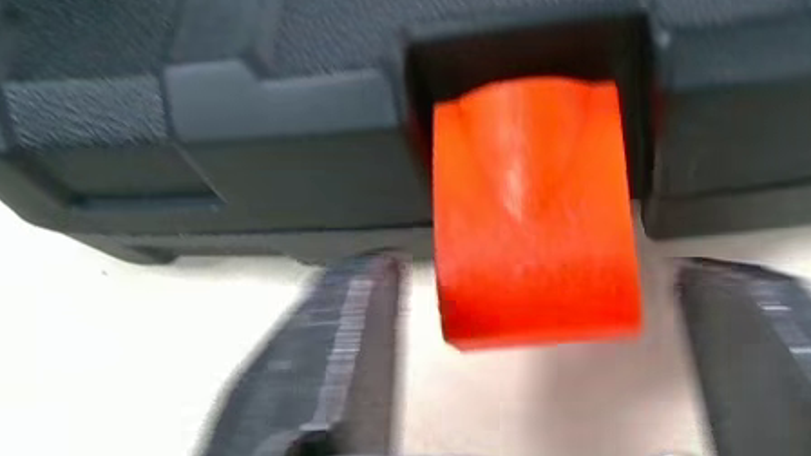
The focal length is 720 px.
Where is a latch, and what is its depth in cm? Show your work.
Location: (533, 210)
Edge pixels: (521, 79), (543, 344)
Apparent span = √((543 − 521)² + (344 − 79)²) = 266 px
Real span ≈ 3.8 cm
Depth = focal length × real span ÷ apparent span = 720 × 3.8 ÷ 266 = 10.3 cm
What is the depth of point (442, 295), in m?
0.100
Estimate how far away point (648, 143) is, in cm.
11.2
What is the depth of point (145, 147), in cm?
11.8
